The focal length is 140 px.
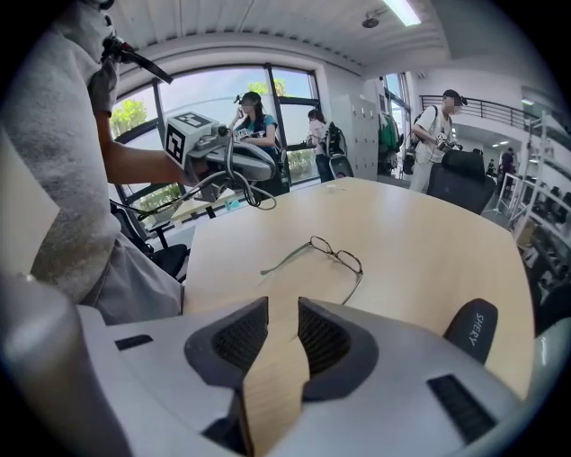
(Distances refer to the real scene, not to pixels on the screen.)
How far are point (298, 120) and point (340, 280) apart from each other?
2.678 m

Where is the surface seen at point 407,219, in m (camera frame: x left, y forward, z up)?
(-0.396, 0.356, 0.033)

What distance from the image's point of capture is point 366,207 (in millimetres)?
463

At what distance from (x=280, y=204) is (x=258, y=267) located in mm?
371

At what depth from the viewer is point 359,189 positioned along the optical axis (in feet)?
2.110

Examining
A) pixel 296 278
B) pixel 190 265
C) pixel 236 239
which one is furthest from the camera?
pixel 236 239

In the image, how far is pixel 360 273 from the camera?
0.236 metres

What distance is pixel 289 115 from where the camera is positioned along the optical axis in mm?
1938

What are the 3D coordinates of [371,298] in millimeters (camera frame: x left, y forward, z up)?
(-143, 189, -114)

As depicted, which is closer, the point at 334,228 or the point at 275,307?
the point at 275,307

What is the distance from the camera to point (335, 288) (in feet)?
0.725

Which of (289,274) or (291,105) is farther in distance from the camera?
(291,105)

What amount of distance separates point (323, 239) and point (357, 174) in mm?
2411

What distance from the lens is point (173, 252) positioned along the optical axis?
1033mm

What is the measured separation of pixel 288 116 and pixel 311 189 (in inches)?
81.02

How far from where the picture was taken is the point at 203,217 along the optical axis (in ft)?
6.112

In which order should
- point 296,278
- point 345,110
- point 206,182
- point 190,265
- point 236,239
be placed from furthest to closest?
point 345,110
point 236,239
point 190,265
point 296,278
point 206,182

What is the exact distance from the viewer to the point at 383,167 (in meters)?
2.857

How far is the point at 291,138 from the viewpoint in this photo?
2.126 meters

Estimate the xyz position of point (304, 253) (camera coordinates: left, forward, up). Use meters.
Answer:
(-0.044, 0.314, -0.058)

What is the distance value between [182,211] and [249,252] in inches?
43.87

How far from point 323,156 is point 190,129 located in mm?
2091

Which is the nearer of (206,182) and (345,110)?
(206,182)
